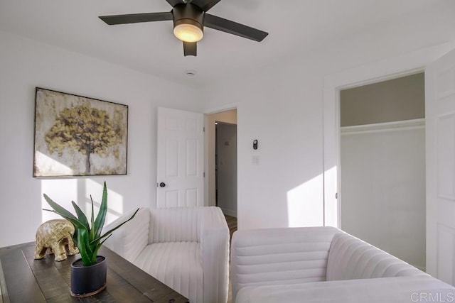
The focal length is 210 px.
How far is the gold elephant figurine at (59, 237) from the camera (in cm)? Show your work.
Endpoints: (34, 251), (79, 251)
True size ≈ 24.0 cm
Apparent size = 79 - 34 = 45 px
Distance = focal length · true size / apparent size = 210 · 24.0 / 45 = 112.0 cm
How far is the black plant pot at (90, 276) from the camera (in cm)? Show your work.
Endpoints: (80, 258), (80, 297)
True size ≈ 15.6 cm
Apparent size = 297 - 258 = 39 px
Distance = focal length · true size / apparent size = 210 · 15.6 / 39 = 84.0 cm
